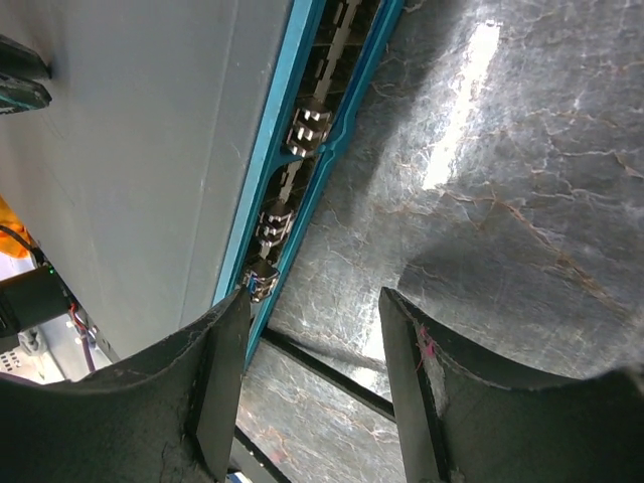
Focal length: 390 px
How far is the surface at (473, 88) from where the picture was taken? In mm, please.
111
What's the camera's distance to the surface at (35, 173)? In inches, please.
10
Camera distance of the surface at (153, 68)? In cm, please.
13
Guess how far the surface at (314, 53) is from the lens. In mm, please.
101
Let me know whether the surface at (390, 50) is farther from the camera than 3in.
Yes
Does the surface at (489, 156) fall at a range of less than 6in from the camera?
Yes
